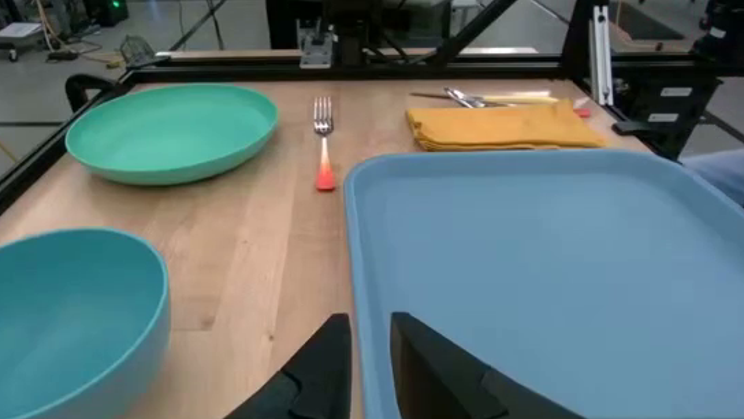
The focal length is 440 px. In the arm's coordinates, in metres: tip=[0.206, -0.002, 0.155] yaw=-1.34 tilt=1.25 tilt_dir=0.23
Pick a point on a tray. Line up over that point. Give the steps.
Tray: at (540, 259)
Spot straight below the gripper: below the picture
Offset right in the picture ~ 0.178 m
Offset up in the picture ~ 0.227 m
Picture right, in the arm's axes = (cos(yaw), sin(yaw)) = (cos(-1.34), sin(-1.34)) = (0.229, -0.973)
Picture up, in the arm's axes = (-sin(yaw), cos(yaw)) = (0.973, 0.229)
Move = offset right * picture right + offset up * picture up = 0.178 * (0.229, -0.973) + 0.227 * (0.973, 0.229) = (0.262, -0.121) m
Target = tip + move = (0.206, -0.002) + (0.262, -0.121) = (0.468, -0.123) m
Length of the move = sqrt(0.262**2 + (-0.121)**2) = 0.289 m
Lined up before the move (within 0.02 m)? 0.289 >= 0.02, so no
